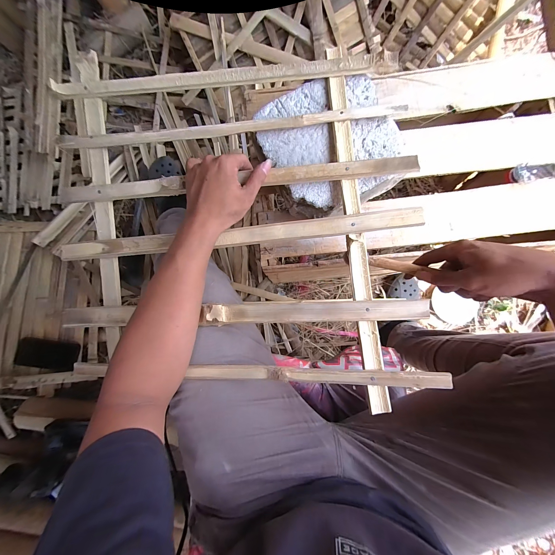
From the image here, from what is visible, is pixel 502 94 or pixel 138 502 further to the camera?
pixel 502 94

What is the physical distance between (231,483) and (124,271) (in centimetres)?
69.5

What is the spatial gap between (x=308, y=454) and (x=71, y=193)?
0.533 meters

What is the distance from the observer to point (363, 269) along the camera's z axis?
12.29 inches

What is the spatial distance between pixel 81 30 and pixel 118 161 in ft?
1.513

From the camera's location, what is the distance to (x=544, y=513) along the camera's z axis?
0.253 metres

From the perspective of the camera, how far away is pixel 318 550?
198 millimetres

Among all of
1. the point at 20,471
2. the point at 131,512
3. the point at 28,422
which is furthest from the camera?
the point at 28,422

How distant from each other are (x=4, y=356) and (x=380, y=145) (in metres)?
1.093

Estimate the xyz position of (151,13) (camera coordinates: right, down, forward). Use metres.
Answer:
(-0.452, -0.951, 0.839)

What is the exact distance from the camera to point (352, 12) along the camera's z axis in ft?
2.095

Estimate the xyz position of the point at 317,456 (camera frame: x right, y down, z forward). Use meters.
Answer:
(0.057, 0.259, 0.336)

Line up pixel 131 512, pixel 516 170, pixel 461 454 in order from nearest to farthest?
pixel 131 512
pixel 461 454
pixel 516 170

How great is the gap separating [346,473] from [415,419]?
0.127 metres

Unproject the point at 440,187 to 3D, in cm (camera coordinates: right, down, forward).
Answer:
(51.5, -28.5, 73.6)

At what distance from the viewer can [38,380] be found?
26.14 inches

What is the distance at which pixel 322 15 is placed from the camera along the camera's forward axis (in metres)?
0.622

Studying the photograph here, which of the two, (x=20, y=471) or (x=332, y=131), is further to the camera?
(x=20, y=471)

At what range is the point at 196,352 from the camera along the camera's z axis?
1.043ft

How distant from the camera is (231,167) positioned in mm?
295

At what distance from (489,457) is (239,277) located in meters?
0.629

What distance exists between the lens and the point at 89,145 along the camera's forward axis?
356 millimetres

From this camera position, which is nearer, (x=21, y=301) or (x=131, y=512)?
(x=131, y=512)
